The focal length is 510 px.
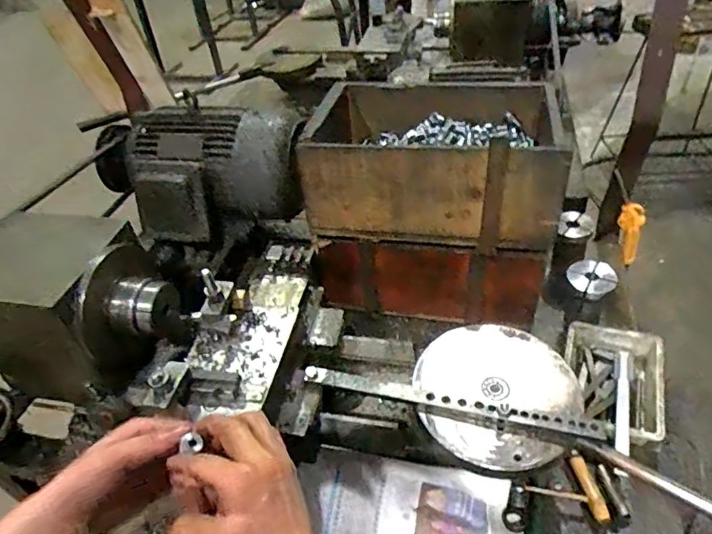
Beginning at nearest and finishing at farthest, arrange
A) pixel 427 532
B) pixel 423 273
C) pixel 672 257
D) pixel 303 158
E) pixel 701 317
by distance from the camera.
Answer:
pixel 427 532 → pixel 303 158 → pixel 423 273 → pixel 701 317 → pixel 672 257

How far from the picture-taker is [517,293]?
0.76 meters

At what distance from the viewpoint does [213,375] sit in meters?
0.56

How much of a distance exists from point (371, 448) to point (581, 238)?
51.0 centimetres

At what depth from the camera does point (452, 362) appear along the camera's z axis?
0.63 meters

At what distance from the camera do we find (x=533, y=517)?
612 mm

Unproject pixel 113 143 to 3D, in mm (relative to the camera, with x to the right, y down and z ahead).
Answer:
(-432, -220, 911)

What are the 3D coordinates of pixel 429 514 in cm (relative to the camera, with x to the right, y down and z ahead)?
(8.8, 29.5, 61.1)

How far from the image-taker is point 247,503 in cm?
32.1

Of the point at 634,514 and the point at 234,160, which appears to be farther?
the point at 234,160

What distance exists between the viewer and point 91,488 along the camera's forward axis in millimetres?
384

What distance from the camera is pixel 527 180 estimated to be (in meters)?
0.65

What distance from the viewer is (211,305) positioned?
0.61 metres

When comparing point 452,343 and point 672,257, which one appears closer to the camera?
point 452,343

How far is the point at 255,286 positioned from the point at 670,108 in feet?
7.86

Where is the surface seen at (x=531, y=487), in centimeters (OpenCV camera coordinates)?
(21.8, 27.4, 63.6)

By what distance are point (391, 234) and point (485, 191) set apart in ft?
0.50

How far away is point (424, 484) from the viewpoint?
0.63m

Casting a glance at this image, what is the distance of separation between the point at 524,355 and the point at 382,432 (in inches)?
7.80

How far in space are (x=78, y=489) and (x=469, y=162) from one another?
0.54 metres

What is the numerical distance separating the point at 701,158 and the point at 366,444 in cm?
252.7

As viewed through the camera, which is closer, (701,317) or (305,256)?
(305,256)

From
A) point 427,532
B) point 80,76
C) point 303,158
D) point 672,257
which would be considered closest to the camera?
point 427,532
